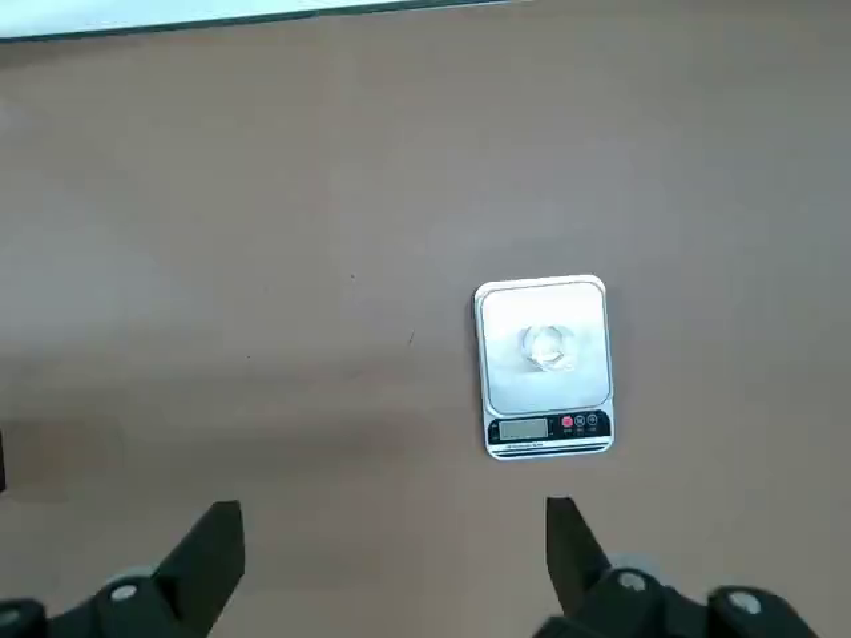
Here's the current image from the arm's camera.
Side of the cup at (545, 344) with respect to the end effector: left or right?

Right, that's it.

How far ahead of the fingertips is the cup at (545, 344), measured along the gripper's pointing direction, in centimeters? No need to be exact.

Looks like 41 cm.

